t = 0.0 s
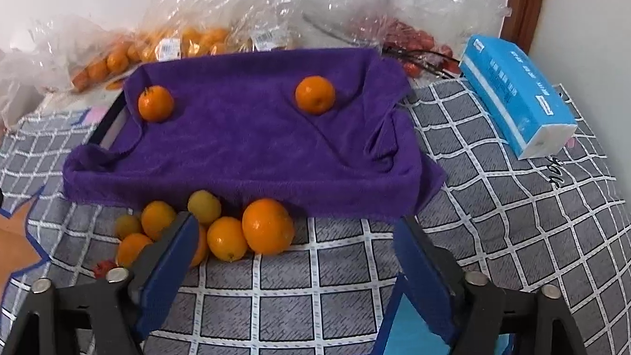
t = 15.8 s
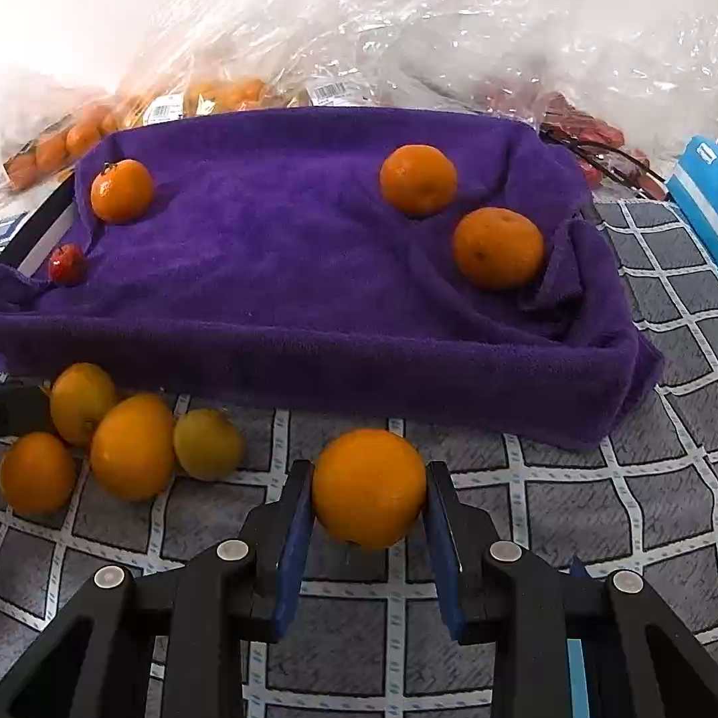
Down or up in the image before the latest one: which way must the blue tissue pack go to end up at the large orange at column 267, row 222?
down
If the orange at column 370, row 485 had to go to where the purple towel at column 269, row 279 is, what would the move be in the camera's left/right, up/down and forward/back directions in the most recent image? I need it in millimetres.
left 46, then up 70, then forward 87
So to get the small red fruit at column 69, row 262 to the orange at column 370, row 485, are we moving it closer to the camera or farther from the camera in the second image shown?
closer
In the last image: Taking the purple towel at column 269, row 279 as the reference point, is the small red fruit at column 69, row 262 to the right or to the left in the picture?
left
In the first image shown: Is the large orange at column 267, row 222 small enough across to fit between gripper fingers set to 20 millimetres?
Nope.
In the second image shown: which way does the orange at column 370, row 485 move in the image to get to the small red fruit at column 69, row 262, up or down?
up
